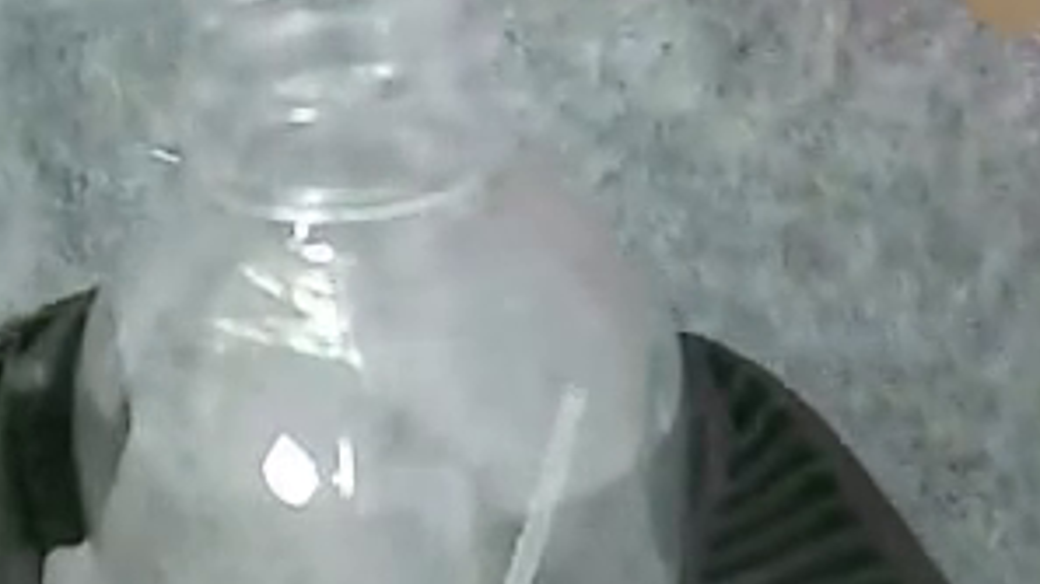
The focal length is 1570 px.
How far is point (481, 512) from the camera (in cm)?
11.5
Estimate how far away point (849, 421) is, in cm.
20.0
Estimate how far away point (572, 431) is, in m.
0.117
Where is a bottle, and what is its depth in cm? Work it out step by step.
Pixel: (379, 372)
Opposite edges: (82, 433), (677, 433)
Span in pixels = 677 − 82 = 595 px
Real span ≈ 4.5 cm
Distance from the camera = focal length × real span / span in pixels = 1570 × 4.5 / 595 = 11.9 cm
